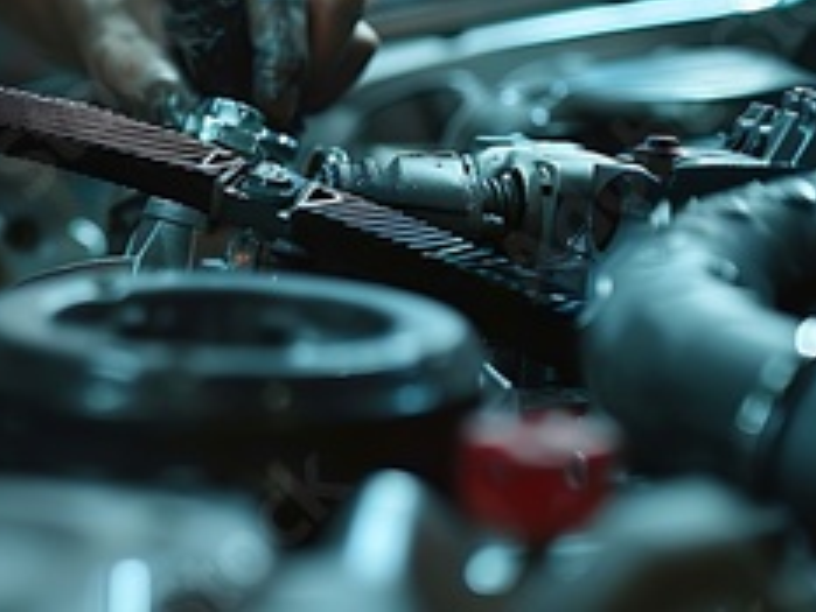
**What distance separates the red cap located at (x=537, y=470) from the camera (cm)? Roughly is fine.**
Maybe 68 cm.

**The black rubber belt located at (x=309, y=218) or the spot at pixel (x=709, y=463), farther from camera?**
The farther one is the black rubber belt located at (x=309, y=218).

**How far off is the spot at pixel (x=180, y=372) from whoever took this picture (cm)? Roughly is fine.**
Depth: 68 cm.

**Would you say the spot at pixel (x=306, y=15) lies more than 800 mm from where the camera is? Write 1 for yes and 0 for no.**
1

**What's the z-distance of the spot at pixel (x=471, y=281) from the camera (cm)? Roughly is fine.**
About 89 cm from the camera.

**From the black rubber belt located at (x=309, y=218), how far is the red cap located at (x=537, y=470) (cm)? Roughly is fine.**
My estimate is 24 cm.

